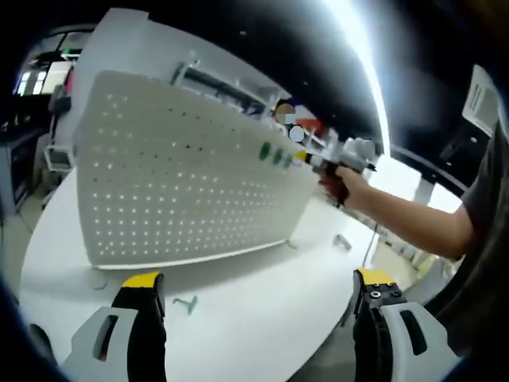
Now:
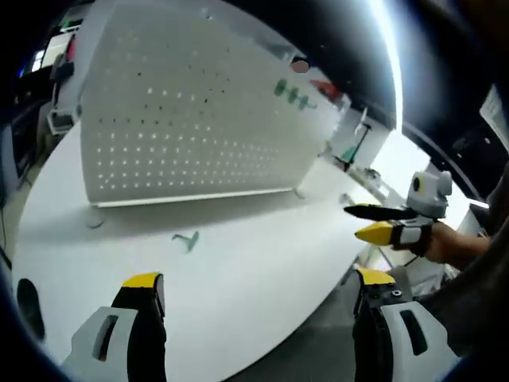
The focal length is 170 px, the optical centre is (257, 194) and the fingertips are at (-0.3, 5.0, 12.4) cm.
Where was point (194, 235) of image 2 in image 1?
[193, 299]
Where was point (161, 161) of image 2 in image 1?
[156, 222]
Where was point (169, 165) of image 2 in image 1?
[165, 226]
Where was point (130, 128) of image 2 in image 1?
[124, 190]
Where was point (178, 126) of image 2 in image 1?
[171, 188]
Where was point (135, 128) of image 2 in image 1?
[129, 190]
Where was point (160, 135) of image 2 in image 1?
[154, 197]
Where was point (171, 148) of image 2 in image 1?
[165, 209]
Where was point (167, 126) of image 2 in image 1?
[160, 189]
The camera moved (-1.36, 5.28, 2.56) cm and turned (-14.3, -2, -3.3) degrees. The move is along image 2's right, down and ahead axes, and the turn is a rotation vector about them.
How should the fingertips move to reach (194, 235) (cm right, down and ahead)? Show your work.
Same point in image 1: (193, 299)
Lens distortion: too large to triangulate
Depth by eye ≈ 30.1 cm
Right of the camera ≈ -11.9 cm
Down from the camera ≈ 7.8 cm
Offset = (right, down, depth) − fingertips = (-11.9, 7.8, 30.1) − (-0.3, 5.0, 12.4) = (-11.6, 2.8, 17.7) cm
Between the fingers? no
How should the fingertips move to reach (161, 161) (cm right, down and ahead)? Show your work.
Same point in image 1: (156, 222)
Lens distortion: too large to triangulate
Depth by eye ≈ 28.2 cm
Right of the camera ≈ -18.3 cm
Down from the camera ≈ -6.2 cm
Offset = (right, down, depth) − fingertips = (-18.3, -6.2, 28.2) − (-0.3, 5.0, 12.4) = (-18.0, -11.2, 15.8) cm
Between the fingers? no
